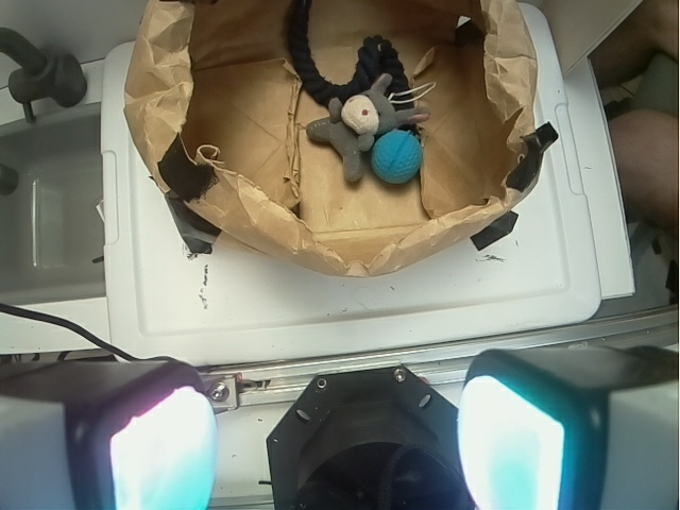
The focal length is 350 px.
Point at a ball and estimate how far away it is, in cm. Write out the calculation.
Pixel: (397, 151)
Edge pixels: (397, 130), (397, 183)
Span in the image = 183 − 130 = 53 px
Physical span ≈ 3.9 cm
Distance from the camera = focal length × physical span / span in the image = 350 × 3.9 / 53 = 25.8 cm
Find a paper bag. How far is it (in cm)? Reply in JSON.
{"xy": [218, 108], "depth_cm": 29.6}
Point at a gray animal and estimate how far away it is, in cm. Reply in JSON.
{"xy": [353, 126], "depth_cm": 25.7}
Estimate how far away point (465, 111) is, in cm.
29.1
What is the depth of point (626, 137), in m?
0.338
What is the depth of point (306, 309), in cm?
28.7
